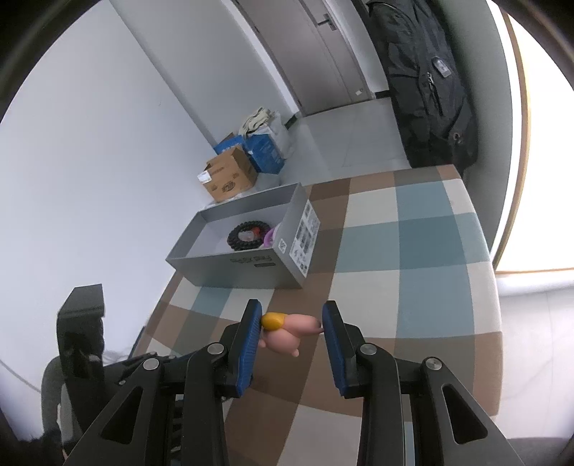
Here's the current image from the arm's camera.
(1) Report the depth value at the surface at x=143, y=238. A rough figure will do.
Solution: Roughly 904 mm.
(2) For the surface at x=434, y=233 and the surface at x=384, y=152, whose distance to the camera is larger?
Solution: The surface at x=384, y=152.
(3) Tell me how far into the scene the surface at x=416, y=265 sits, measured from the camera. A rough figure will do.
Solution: Roughly 170 mm.
